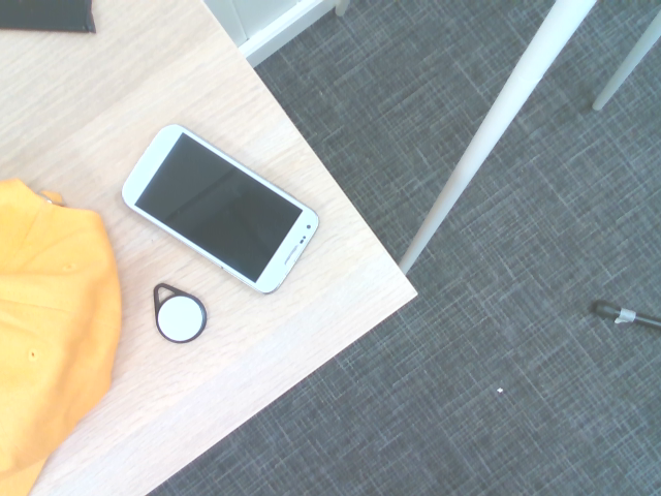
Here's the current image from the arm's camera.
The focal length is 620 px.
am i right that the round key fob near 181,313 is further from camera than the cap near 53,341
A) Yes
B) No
A)
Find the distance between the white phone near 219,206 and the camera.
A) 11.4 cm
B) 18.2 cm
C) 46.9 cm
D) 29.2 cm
C)
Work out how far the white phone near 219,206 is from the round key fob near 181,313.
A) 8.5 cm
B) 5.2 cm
A)
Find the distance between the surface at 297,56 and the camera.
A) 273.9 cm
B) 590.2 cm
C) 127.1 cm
C)
